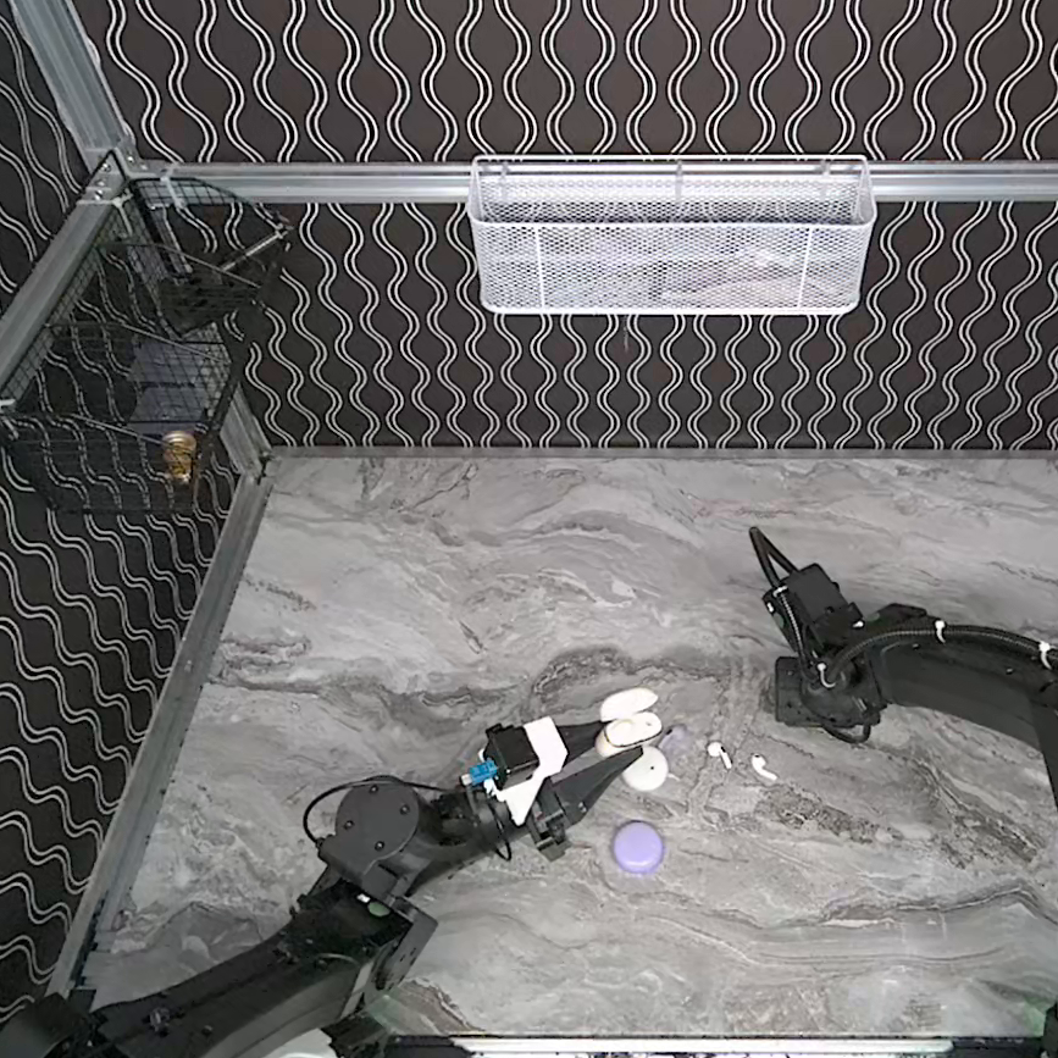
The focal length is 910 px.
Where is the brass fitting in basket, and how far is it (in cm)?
(178, 444), 83.3 cm
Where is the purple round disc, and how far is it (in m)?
(637, 846), 0.886 m
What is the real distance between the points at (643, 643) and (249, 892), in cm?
46.9
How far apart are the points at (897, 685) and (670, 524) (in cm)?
51.1
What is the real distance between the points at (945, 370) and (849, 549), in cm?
26.9
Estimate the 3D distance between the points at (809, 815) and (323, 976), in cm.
50.7
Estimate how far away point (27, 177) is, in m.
0.82
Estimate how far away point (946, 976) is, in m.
0.82
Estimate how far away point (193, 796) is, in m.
0.93
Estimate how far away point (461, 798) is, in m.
0.68
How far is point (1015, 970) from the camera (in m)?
0.83
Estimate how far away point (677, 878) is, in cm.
88.0
